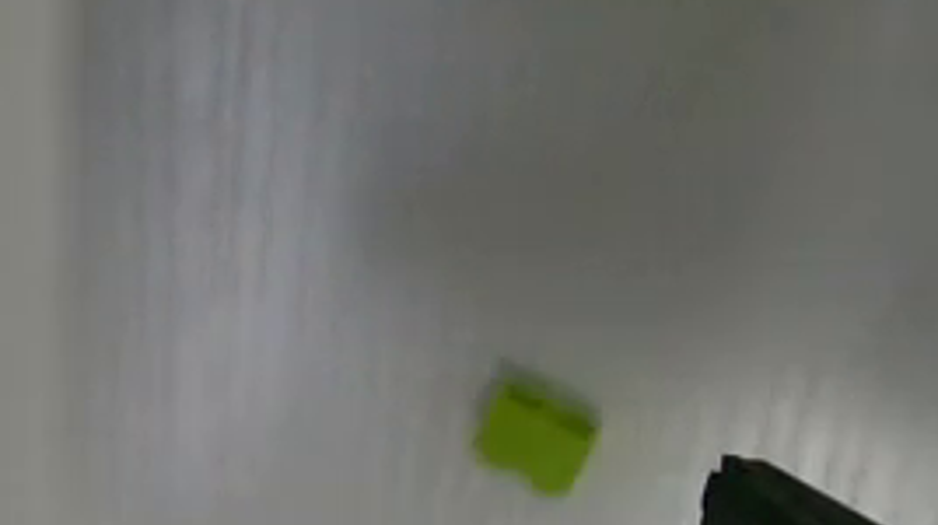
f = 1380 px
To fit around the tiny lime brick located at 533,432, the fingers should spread 1.6 centimetres.
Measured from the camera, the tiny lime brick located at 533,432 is 19.4 centimetres away.
